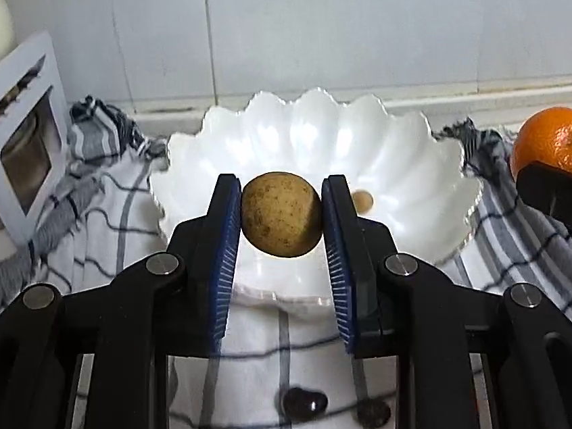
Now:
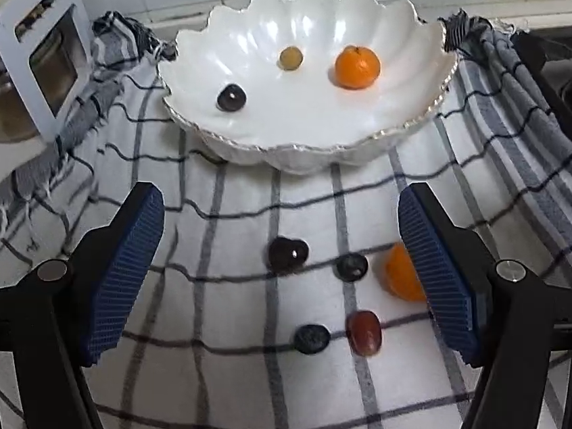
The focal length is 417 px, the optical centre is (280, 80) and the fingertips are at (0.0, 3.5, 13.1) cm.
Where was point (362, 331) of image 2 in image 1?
out of view
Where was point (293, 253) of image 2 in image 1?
[311, 405]
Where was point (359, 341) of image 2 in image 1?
out of view
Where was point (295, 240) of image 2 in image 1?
[314, 391]
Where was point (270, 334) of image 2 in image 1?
out of view
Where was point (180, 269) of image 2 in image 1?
[182, 418]
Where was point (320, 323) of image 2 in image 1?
out of view
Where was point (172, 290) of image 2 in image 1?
out of view
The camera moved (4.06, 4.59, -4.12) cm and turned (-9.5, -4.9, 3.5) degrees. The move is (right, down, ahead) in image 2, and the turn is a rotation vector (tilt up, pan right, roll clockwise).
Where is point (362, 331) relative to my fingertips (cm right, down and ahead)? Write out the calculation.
In image 1: out of view, so can't triangulate
Depth ≈ 21.9 cm
Right of the camera ≈ 5.0 cm
Down from the camera ≈ 15.4 cm
From the fingertips = (right, down, depth) − fingertips = (5.0, 15.4, 21.9) − (0.0, 3.5, 13.1) = (5.0, 11.9, 8.8) cm
Would the fingertips close on that exact spot? no
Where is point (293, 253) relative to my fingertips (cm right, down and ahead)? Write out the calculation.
In image 1: (311, 405)
Lens distortion: too large to triangulate
Depth ≈ 26.9 cm
Right of the camera ≈ 0.9 cm
Down from the camera ≈ 11.9 cm
From the fingertips = (right, down, depth) − fingertips = (0.9, 11.9, 26.9) − (0.0, 3.5, 13.1) = (0.9, 8.4, 13.8) cm
Would the fingertips close on that exact spot? no
